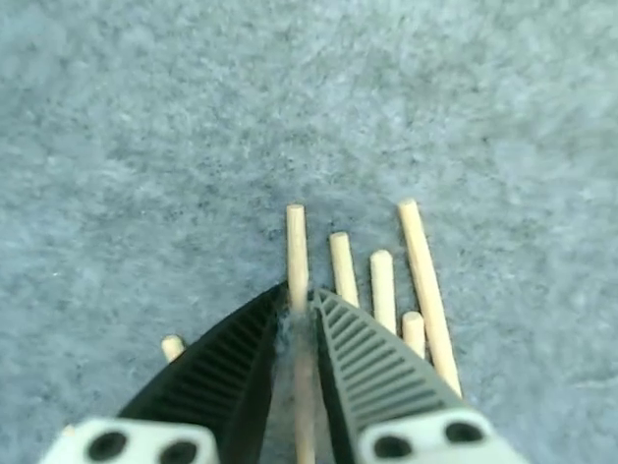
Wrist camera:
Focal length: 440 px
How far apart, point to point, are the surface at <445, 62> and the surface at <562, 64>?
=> 2.5cm.
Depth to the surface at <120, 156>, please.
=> 10.5cm.
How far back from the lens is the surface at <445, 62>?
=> 9.7cm.
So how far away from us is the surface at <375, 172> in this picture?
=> 10.6cm.
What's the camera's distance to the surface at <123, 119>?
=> 10.2cm.
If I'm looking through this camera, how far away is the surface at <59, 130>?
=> 10.3cm.
